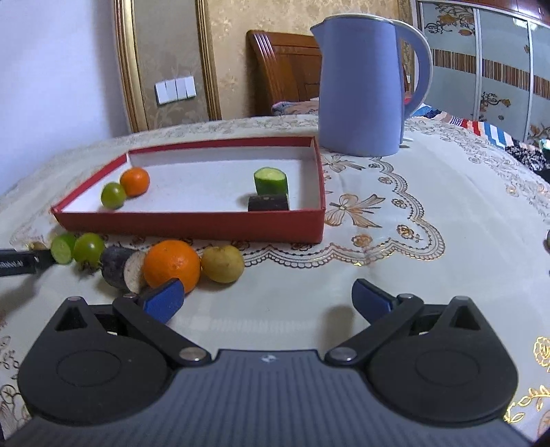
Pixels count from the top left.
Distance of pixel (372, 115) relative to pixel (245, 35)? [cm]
Close to 107 centimeters.
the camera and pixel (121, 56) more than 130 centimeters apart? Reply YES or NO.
NO
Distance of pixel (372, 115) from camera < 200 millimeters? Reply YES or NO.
NO
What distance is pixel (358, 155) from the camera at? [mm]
About 380 millimeters.
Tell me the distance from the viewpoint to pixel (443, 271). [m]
Estimated at 0.17 meters.
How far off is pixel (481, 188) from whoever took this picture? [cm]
27 centimeters.
